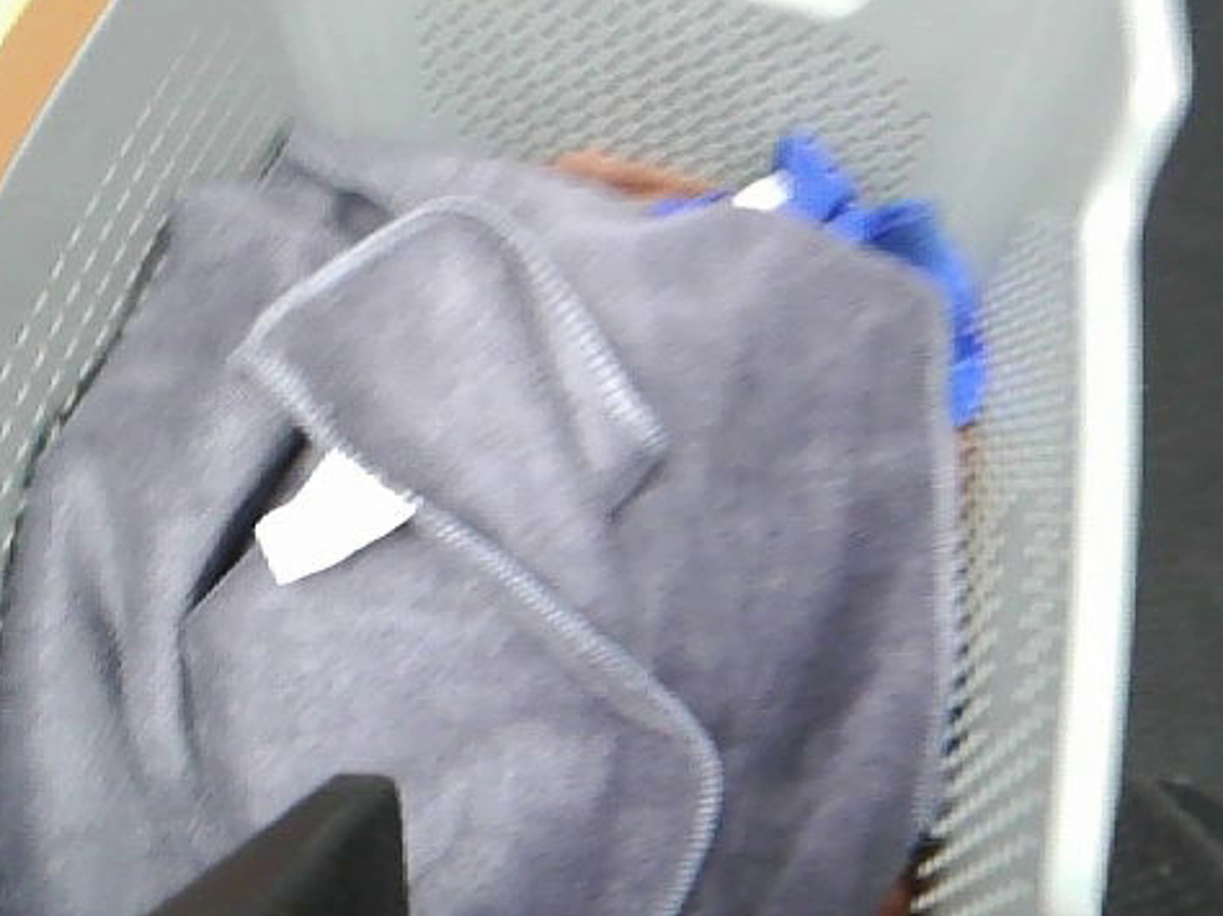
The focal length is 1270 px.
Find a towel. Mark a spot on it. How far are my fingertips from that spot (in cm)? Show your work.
Where the fingertips would meet: at (761, 868), depth ≈ 12.1 cm
Towel: at (460, 672), depth ≈ 33.9 cm
Ahead = object depth - fingertip depth = 33.9 - 12.1 = 21.8 cm
Right of the fingertips ≈ -8.0 cm
Down from the fingertips ≈ 0.5 cm
Total distance = sqrt(ahead^2 + right^2 + down^2) = sqrt(21.8^2 + (-8.0)^2 + 0.5^2) = 23.2 cm
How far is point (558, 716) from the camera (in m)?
0.34
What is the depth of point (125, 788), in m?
0.32
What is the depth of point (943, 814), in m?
0.36
